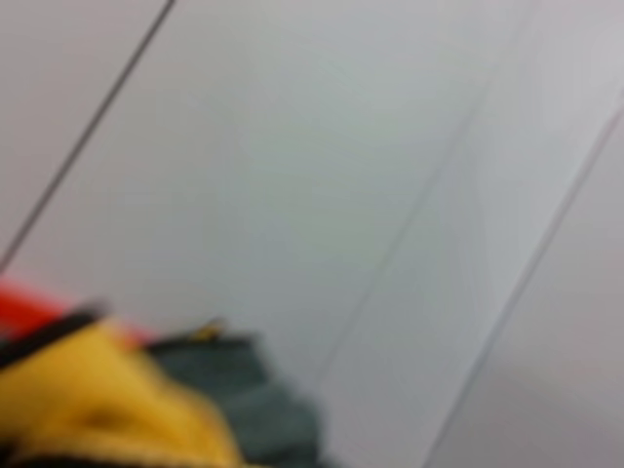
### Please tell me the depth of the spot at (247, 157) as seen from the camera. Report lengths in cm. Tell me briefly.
It's 44.8cm away.

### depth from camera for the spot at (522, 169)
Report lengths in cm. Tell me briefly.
Depth: 82.5cm.

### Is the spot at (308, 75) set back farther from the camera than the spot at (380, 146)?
no

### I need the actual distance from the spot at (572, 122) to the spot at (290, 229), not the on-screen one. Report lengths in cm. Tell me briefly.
Estimated: 59.6cm.

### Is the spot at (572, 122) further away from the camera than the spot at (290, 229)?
yes

